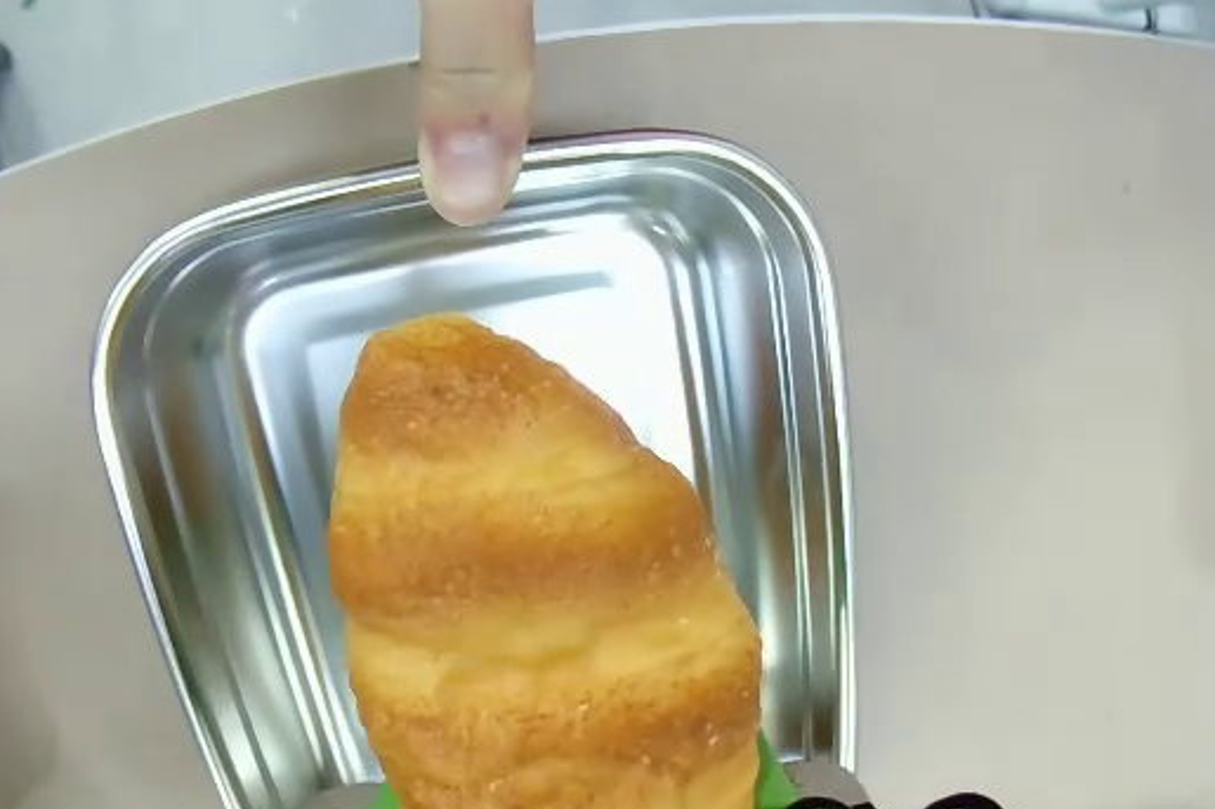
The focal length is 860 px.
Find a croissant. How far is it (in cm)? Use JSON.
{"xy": [543, 671], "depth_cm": 9.7}
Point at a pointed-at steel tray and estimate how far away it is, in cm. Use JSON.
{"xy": [192, 387], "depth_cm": 15.6}
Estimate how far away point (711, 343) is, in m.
0.181
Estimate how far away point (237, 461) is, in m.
0.174
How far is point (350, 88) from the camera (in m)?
0.169
